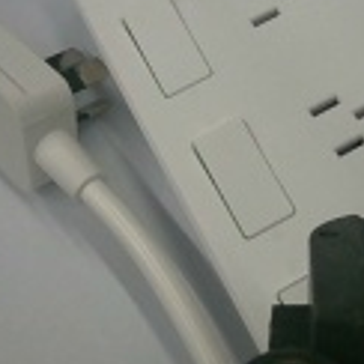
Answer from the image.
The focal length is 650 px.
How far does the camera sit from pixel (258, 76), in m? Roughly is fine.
0.17 m
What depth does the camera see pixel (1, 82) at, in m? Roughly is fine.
0.17 m
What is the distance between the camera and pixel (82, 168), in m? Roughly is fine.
0.17 m
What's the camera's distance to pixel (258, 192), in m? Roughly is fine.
0.15 m
